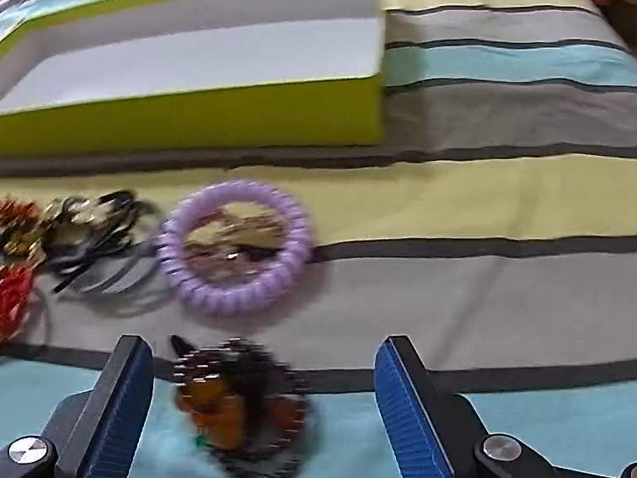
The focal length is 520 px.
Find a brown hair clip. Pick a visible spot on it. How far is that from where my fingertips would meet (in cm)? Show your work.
Where the fingertips would meet: pixel (263, 361), depth: about 12.9 cm
Brown hair clip: pixel (243, 412), depth: about 13.0 cm
Ahead = object depth - fingertip depth = 13.0 - 12.9 = 0.1 cm
Right of the fingertips: about -0.5 cm
Down from the fingertips: about 1.4 cm
Total distance = sqrt(ahead^2 + right^2 + down^2) = sqrt(0.1^2 + (-0.5)^2 + 1.4^2) = 1.5 cm
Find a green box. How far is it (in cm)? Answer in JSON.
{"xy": [180, 121], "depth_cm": 23.0}
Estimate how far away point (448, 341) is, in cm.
14.8
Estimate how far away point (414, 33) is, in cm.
28.7
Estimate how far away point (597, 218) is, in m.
0.166
